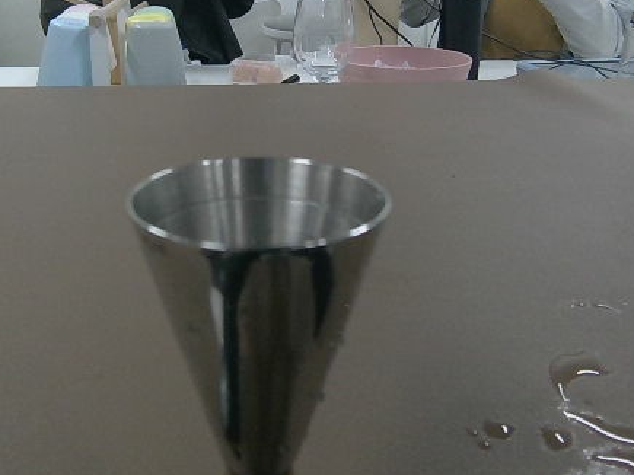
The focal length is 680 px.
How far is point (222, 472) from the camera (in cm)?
21.5
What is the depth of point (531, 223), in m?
0.402
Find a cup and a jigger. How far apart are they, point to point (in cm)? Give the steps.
Cup: at (324, 21), depth ≈ 81.4 cm
Jigger: at (255, 319), depth ≈ 10.8 cm
Difference in the image plane ≈ 20.5 cm
Depth difference = 81.4 - 10.8 = 70.6 cm
Distance = √(difference in the image plane² + depth difference²) = √(20.5² + 70.6²) = 73.5 cm
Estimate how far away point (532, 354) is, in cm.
27.8
